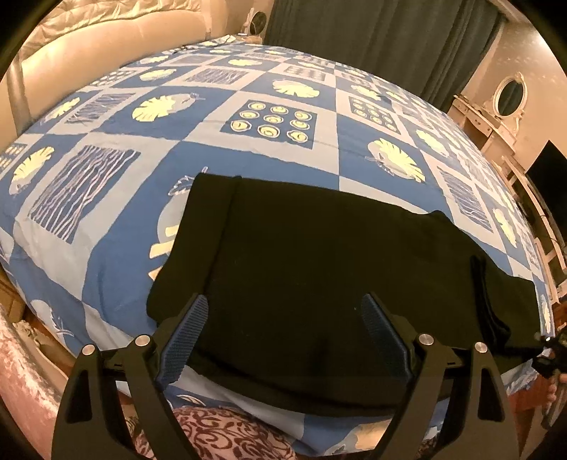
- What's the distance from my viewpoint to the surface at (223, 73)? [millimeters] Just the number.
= 494
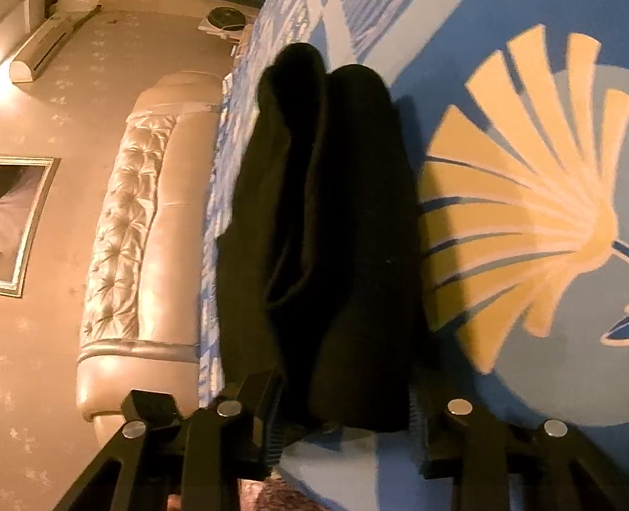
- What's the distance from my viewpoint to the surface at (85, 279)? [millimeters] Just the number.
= 1358
